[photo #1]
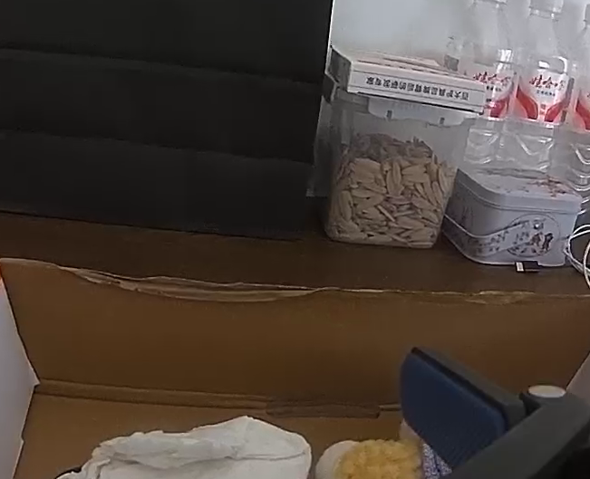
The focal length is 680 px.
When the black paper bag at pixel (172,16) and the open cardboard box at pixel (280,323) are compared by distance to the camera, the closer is the open cardboard box.
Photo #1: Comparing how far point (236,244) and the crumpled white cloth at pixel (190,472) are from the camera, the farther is point (236,244).
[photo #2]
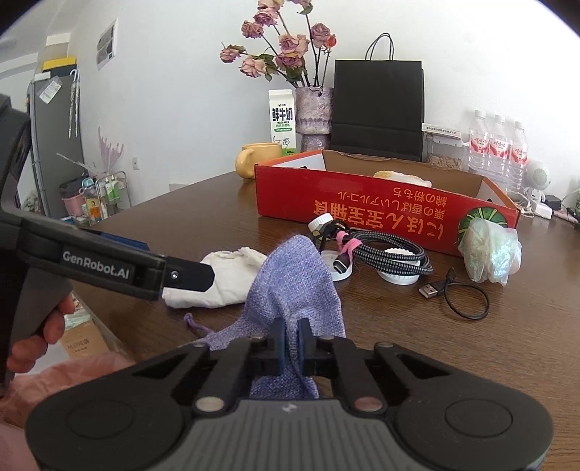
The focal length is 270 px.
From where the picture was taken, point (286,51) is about 53.8 centimeters away.
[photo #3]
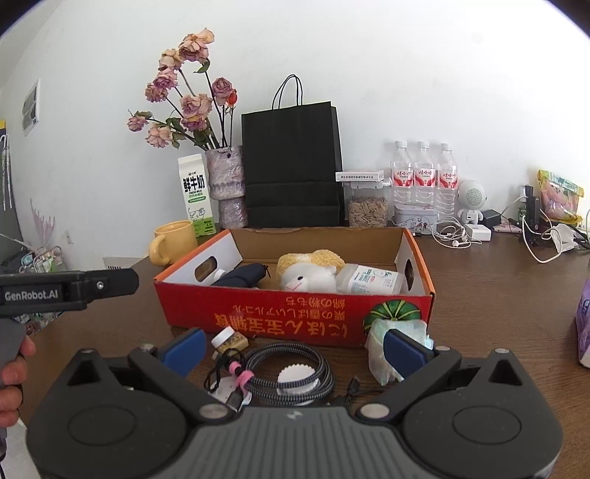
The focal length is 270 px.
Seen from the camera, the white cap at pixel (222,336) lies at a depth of 28.5 centimeters.
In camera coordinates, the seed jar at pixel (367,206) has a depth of 62.9 centimeters.
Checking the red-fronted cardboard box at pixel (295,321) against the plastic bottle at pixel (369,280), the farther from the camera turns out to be the plastic bottle.
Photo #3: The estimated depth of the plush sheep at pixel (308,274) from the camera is 31.6 centimeters.
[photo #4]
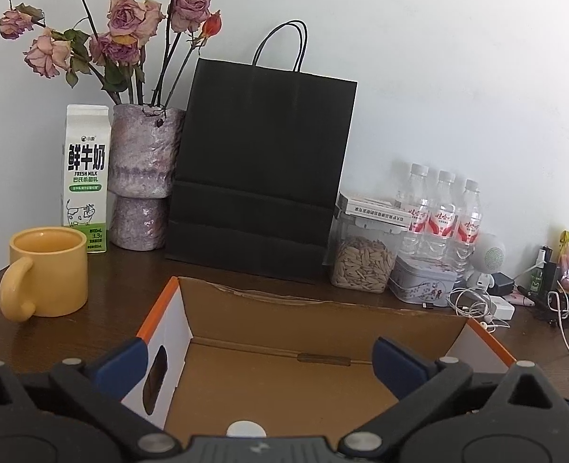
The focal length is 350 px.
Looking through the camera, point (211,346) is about 33.3 centimeters away.
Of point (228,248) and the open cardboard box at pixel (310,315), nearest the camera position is the open cardboard box at pixel (310,315).
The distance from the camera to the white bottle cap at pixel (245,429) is 22.3 centimeters.
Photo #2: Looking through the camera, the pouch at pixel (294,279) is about 14.7 centimeters away.
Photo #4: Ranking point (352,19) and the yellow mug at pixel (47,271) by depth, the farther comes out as point (352,19).
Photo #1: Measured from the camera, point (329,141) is 53.1 centimeters away.
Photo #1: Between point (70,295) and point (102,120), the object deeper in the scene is point (102,120).
